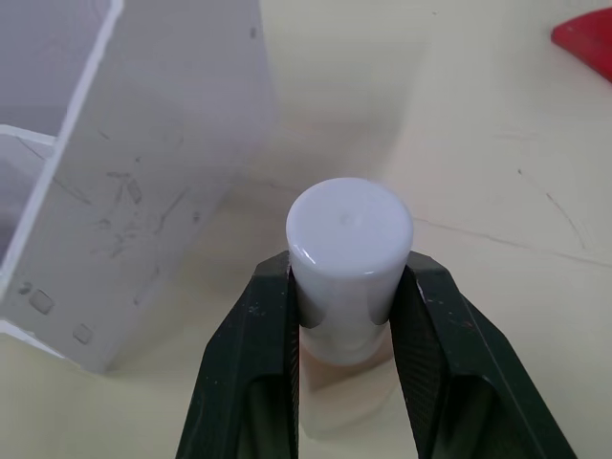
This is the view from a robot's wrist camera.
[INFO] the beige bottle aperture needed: 2.2 cm
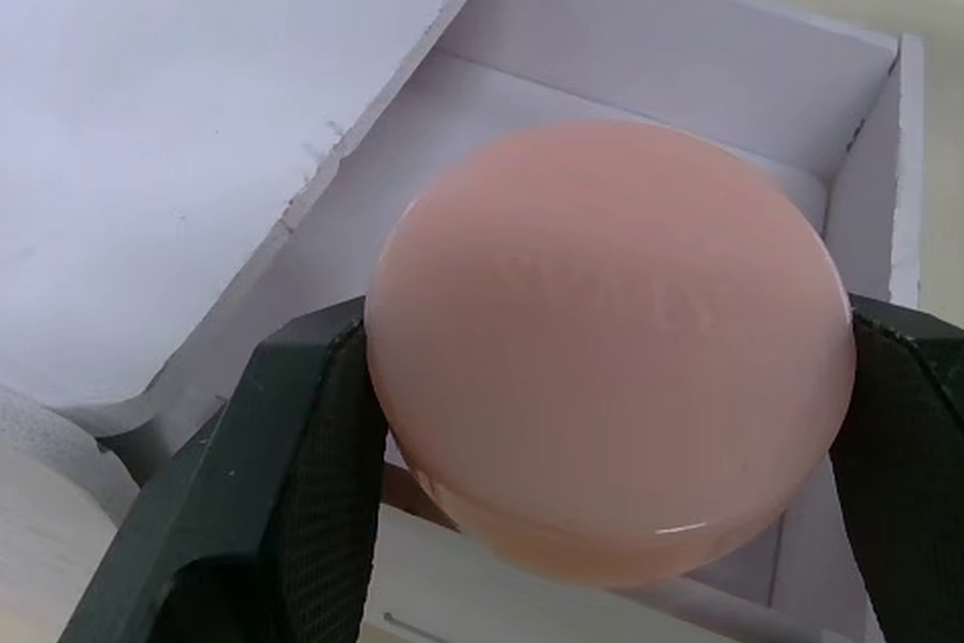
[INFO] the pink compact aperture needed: 5.5 cm
